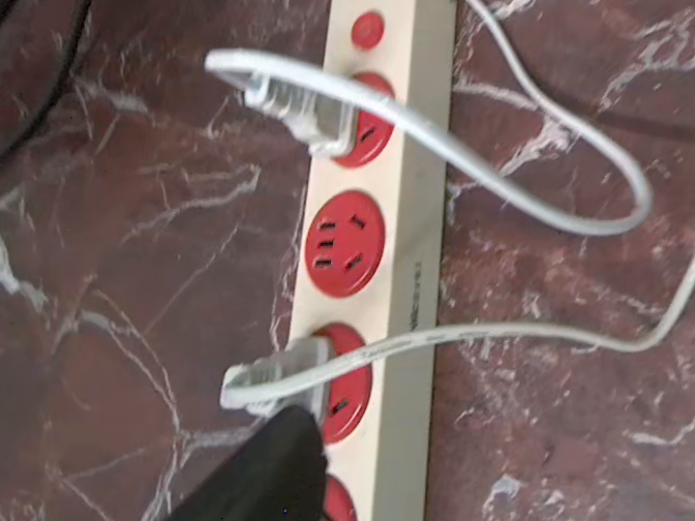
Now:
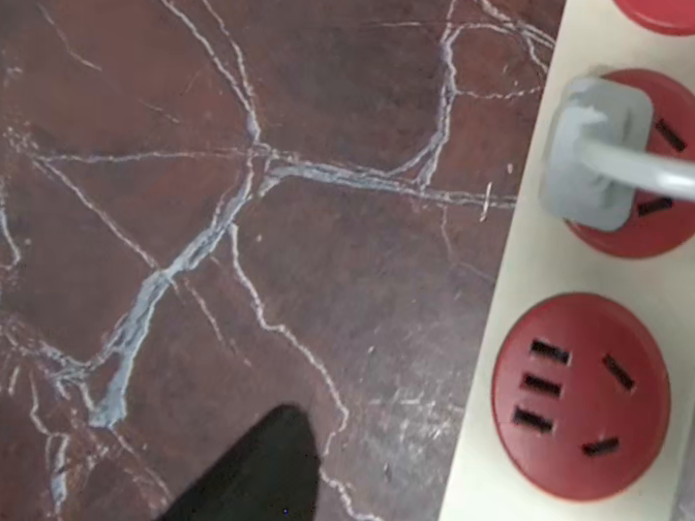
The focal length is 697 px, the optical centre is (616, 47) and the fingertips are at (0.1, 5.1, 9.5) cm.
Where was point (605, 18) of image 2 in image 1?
[312, 297]
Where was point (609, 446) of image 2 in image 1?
out of view
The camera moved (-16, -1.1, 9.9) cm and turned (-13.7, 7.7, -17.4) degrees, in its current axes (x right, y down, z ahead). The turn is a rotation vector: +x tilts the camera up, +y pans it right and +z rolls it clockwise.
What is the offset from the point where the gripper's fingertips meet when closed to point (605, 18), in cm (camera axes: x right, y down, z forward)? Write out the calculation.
Same point in image 1: (312, 297)
Lens distortion: small
With the camera's turn undone = (312, 297) rotated by (13.7, -7.7, 17.4) degrees = (170, 17)
Disparity in x = 170 - 605 = -435 px
Pixels from centre = 170 - 616 = -446 px
Depth = (focal length * move right - pixels from centre * move ahead) / disparity = (697 * (-16) - (-446) * 9.9) / (-435) = (-11152 - (-4415.4)) / (-435) = -6736.6 / (-435) = 15.5 cm
Right of the camera = (x - centre x) * depth / focal length = (605 - 616) * 15.5 / 697 = -0.2 cm
Down from the camera = (y - centre y) * depth / focal length = (18 - 47) * 15.5 / 697 = -0.6 cm
From the fingertips = (right, down, depth) - fingertips = (-0.2, -0.6, 15.5) - (0.1, 5.1, 9.5) = (-0.3, -5.7, 6.0) cm
Would the fingertips close on that exact spot? no
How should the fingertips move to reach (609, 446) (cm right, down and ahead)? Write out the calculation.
Same point in image 1: out of view, so can't triangulate
Depth ≈ 14.0 cm
Right of the camera ≈ -0.1 cm
Down from the camera ≈ 7.5 cm
From the fingertips = (right, down, depth) - fingertips = (-0.1, 7.5, 14.0) - (0.1, 5.1, 9.5) = (-0.2, 2.4, 4.5) cm
Would the fingertips close on that exact spot? no
